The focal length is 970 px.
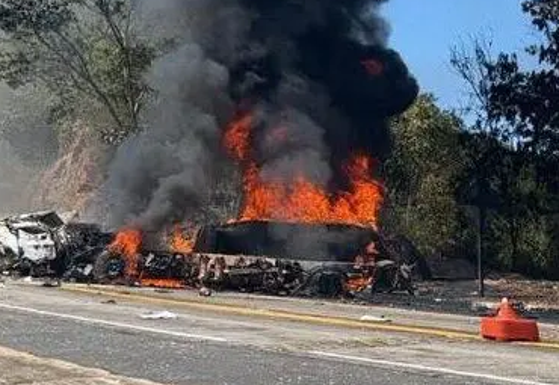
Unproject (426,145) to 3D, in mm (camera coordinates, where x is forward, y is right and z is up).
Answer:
(35211, 5357, 1704)

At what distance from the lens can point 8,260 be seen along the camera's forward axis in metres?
24.3

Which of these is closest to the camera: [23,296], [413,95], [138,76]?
[23,296]

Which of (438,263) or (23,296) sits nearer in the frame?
(23,296)

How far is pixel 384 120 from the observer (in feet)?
86.9

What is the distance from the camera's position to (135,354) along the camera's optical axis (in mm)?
9930

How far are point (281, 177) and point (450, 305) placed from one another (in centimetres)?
676

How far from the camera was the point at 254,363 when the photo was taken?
30.3ft

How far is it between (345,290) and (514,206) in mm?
16757

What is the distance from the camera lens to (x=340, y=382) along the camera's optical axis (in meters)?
8.01

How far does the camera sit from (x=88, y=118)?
48.6m

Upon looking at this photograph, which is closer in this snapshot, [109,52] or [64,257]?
[64,257]

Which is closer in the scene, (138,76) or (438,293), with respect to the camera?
(438,293)

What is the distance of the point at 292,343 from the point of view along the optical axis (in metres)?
11.0

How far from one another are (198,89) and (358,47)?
4.51 m

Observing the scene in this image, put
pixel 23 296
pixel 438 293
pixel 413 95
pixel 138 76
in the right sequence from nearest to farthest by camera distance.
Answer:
1. pixel 23 296
2. pixel 438 293
3. pixel 413 95
4. pixel 138 76

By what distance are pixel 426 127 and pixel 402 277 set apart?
15.7m

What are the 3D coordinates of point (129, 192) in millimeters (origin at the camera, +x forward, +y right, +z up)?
(24537, -3746, 0)

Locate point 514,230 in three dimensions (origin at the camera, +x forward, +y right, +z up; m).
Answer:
(35.11, 8.56, -1.38)

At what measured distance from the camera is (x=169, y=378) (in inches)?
326

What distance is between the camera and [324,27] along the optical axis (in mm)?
25711

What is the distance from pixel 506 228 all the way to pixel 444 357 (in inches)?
1049

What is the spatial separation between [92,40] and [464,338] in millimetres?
34717
